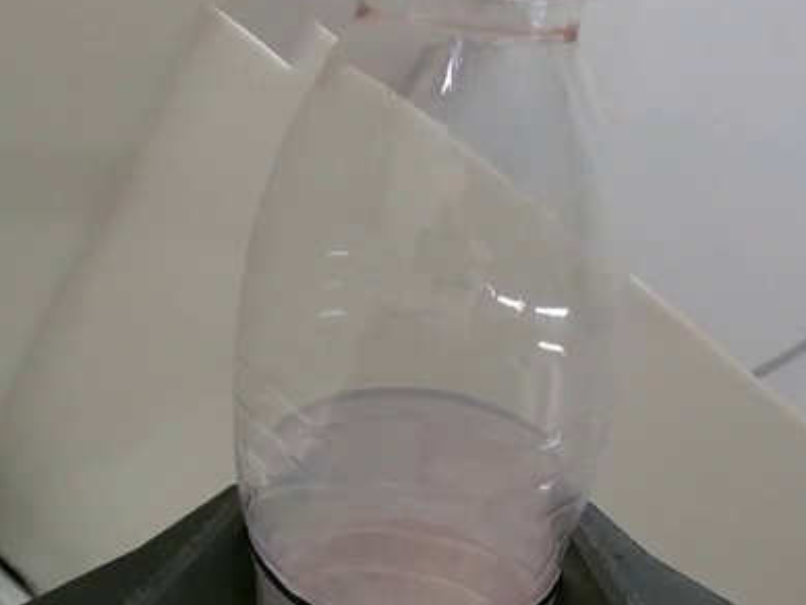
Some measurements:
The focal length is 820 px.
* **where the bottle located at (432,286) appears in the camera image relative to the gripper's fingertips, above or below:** above
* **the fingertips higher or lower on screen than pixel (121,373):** lower
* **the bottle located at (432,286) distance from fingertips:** 6 centimeters
